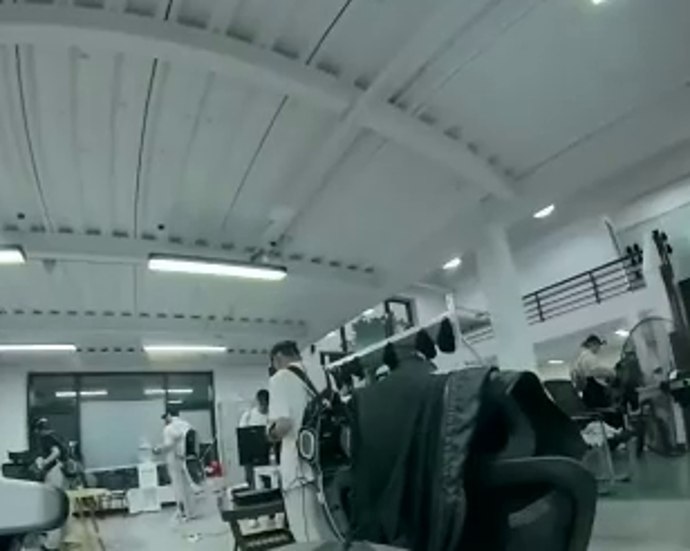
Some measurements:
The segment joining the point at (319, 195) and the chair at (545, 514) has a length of 2.69 m.
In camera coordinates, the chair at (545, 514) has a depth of 0.40 m.
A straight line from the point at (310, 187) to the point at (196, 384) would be 3.48 m long.
